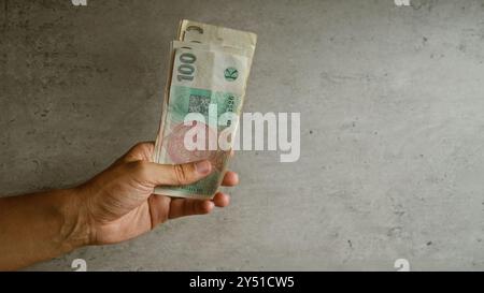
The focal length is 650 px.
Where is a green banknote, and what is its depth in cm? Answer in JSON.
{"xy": [203, 102], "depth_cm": 56.1}
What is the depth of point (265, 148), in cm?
65.5
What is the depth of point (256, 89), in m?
0.651
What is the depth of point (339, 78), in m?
0.660
